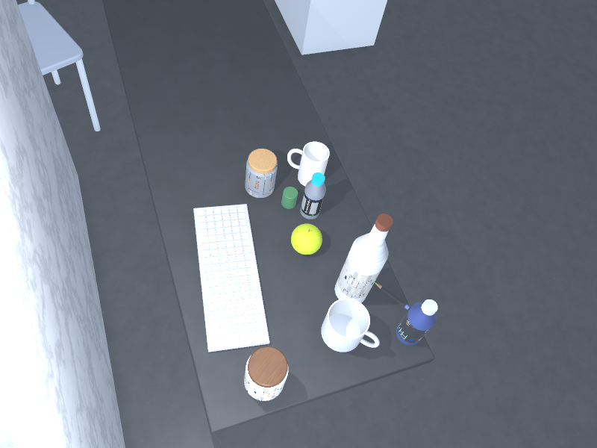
What's the distance to the mug at (308, 165) from the camera position? Answer in a sentence.
Answer: The mug at (308, 165) has a depth from the camera of 1.32 m.
Give me the range from the camera to the bottle at (313, 196). Answer in a sentence.
Answer: The estimated depth of the bottle at (313, 196) from the camera is 1.25 m.
So how far away from us is the cylinder at (289, 197) in this picture? Answer in a sentence.
Answer: From the viewpoint of this photo, the cylinder at (289, 197) is 1.30 m away.
Out of the spot at (266, 160) and the spot at (354, 186), which one is the farther away? Answer in a sentence.
Answer: Out of the spot at (266, 160) and the spot at (354, 186), the one further from the camera is the spot at (354, 186).
0.67 m: is the spot at (247, 291) farther than that from the camera? (Y/N)
Answer: Y
